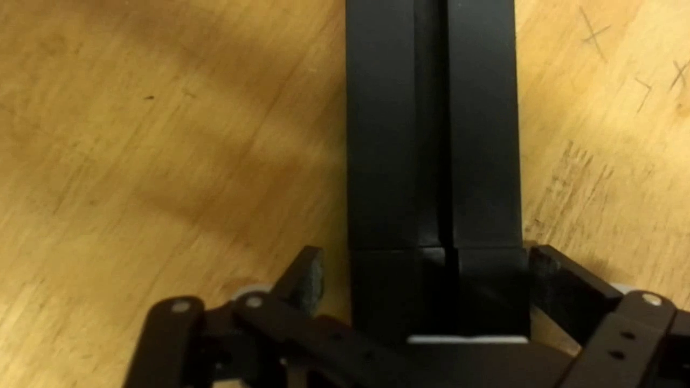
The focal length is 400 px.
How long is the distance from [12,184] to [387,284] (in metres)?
0.15

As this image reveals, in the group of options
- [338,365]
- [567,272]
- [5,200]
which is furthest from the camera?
[5,200]

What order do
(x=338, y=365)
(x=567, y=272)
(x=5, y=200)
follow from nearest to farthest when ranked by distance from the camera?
1. (x=338, y=365)
2. (x=567, y=272)
3. (x=5, y=200)

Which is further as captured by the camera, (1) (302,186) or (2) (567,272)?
(1) (302,186)

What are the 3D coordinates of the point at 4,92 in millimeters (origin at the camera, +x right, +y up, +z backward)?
(-135, 41, -156)

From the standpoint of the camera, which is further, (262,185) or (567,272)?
(262,185)

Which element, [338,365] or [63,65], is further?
[63,65]

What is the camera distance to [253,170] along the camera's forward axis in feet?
0.52

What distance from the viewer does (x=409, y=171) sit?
0.15 metres

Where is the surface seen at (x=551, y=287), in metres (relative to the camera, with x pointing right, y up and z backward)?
(0.073, -0.032, -0.141)

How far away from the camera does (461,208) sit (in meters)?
0.15

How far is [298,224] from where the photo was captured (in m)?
0.16

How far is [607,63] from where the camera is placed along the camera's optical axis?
0.16m

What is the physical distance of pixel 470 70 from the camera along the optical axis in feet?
0.50

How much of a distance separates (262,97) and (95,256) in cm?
9.0

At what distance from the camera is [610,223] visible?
160 mm

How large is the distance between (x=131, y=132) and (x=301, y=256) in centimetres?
8.6

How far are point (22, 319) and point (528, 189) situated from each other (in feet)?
0.67

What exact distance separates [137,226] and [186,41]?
0.08 metres

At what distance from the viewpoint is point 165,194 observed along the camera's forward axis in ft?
0.51

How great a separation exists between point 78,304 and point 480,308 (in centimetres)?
15.2

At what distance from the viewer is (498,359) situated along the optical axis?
0.09m

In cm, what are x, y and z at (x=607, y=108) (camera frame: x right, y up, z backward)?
(10.7, 3.6, -16.2)
